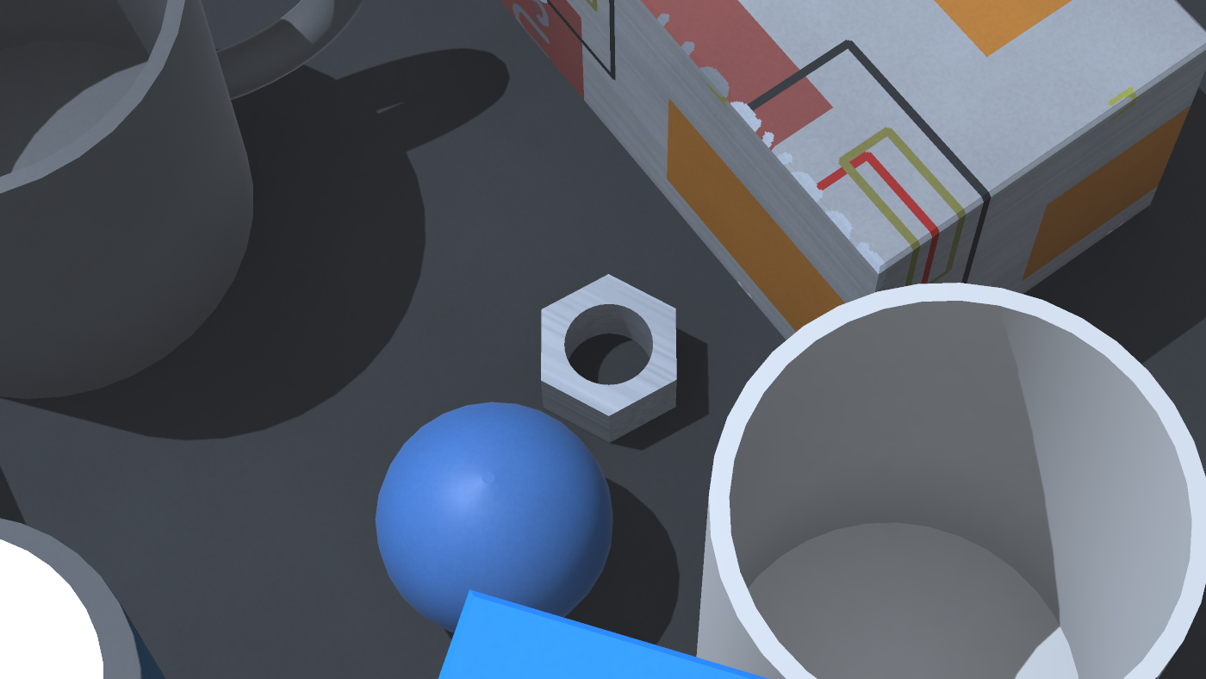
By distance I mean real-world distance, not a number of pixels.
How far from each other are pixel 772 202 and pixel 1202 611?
11.2 centimetres

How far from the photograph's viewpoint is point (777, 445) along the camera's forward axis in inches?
15.73

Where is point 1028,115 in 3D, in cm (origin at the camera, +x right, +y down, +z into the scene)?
(7.4, -3.9, 43.0)

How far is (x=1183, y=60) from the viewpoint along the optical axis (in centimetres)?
43.4

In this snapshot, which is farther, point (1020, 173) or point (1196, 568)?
point (1020, 173)

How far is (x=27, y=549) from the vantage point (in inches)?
12.78

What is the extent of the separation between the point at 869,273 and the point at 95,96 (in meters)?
0.17

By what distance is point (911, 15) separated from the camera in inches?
17.25

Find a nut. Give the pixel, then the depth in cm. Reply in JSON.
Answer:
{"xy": [604, 316], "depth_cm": 47.6}

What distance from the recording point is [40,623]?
320mm

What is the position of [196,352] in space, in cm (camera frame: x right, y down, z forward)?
(-8.0, 0.3, 48.3)

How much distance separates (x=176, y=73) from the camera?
1.386ft

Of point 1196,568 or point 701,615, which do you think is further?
point 701,615

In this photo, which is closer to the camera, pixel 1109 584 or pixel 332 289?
pixel 1109 584

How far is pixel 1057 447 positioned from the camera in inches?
15.96

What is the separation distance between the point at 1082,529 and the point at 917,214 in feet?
0.20

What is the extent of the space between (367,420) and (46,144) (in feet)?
0.29

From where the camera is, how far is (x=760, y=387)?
0.37 meters
